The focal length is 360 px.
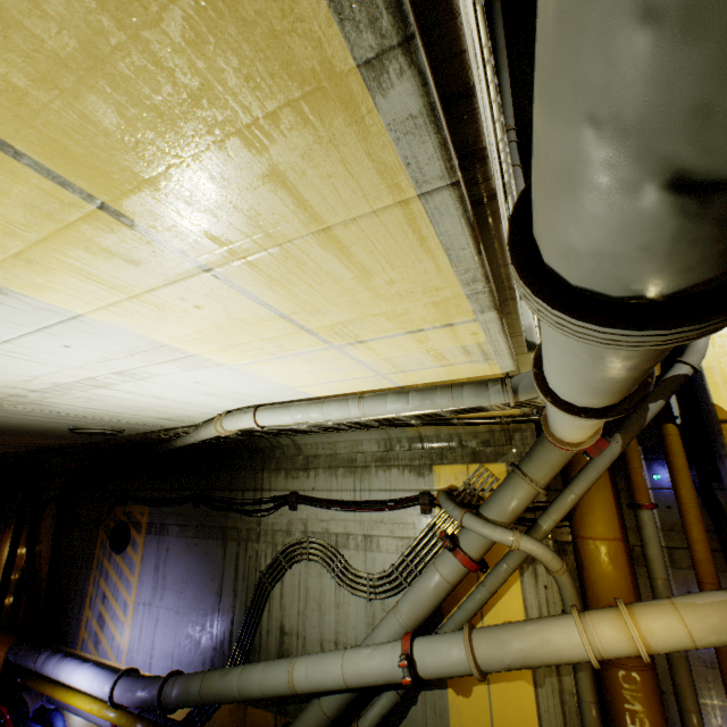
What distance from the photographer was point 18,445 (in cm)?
939

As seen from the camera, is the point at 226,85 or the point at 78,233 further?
the point at 78,233

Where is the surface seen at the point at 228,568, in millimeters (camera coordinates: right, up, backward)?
(-3084, -4698, -8328)

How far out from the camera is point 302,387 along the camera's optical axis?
3945 millimetres

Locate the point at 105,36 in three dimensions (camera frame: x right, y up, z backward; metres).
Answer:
(-0.59, 0.74, -0.82)

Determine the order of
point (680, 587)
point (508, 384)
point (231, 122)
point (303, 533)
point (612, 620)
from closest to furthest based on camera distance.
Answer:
point (231, 122) < point (508, 384) < point (612, 620) < point (680, 587) < point (303, 533)

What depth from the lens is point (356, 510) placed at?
7.36 meters

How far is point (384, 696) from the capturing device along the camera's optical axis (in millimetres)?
5707

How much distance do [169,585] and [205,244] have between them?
34.0 ft

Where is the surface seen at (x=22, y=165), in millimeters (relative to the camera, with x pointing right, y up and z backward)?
(-1083, 629, -1153)

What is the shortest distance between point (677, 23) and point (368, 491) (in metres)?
7.54

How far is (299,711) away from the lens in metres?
6.79

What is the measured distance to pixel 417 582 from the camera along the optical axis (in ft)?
19.4

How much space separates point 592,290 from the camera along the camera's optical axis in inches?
35.9

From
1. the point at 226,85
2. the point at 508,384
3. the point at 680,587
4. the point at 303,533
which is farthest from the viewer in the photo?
the point at 303,533

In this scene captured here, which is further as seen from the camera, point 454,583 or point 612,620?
point 454,583

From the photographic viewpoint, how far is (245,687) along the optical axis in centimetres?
609

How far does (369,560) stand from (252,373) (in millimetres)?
5269

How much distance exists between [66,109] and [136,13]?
38 centimetres

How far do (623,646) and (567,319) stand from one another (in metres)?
5.32

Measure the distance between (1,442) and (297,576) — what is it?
25.2 feet

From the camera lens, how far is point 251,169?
118cm

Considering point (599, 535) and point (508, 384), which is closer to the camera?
point (508, 384)
